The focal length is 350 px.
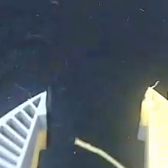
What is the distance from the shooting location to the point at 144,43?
0.780ft

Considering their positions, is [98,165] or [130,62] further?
[130,62]

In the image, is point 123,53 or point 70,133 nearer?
point 70,133

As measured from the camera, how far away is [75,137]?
19.7 centimetres

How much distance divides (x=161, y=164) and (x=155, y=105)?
32 mm

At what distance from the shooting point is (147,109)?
12.5cm

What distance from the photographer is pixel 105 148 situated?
0.650 ft

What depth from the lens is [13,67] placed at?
208 millimetres

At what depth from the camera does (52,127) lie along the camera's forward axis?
0.197 m

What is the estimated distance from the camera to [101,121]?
0.672 feet

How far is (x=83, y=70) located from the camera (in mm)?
217

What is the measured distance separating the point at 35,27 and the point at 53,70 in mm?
33

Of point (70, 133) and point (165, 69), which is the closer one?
point (70, 133)

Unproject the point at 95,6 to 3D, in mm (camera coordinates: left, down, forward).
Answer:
(-8, -55, 244)

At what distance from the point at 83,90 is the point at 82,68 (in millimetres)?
15

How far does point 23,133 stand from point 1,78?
0.100 m

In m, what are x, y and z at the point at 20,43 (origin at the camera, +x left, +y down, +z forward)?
(0.040, -0.026, 0.217)

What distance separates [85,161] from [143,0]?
13.0 centimetres

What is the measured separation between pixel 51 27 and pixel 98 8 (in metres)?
0.039

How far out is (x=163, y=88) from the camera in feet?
0.734

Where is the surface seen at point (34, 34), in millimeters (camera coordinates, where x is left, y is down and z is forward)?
(32, -32, 222)
